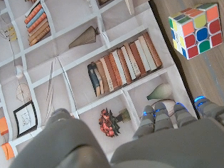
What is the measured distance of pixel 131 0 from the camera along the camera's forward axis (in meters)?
0.292

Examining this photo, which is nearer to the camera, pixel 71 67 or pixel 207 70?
pixel 207 70

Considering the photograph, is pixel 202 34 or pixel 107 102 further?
pixel 107 102

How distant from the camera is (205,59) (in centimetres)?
31.8

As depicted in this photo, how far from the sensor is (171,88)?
1.667ft

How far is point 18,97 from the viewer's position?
2.192 feet

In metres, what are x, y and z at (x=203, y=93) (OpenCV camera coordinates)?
(0.237, 0.023, 0.393)

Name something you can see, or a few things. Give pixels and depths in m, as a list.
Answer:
- cube [195, 29]: 0.228 m

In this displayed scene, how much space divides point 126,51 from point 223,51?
359 millimetres

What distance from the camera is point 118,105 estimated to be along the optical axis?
55.3 centimetres

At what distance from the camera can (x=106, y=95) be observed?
0.559 metres

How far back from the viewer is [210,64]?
302 mm

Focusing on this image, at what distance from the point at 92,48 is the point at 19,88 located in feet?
1.119

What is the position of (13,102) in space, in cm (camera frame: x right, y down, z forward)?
(-40.0, 7.2, 67.0)

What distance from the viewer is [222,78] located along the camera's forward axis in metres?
0.276

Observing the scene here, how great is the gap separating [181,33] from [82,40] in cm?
45.7

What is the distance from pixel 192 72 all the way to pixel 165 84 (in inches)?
4.03

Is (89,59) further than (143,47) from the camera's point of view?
Yes
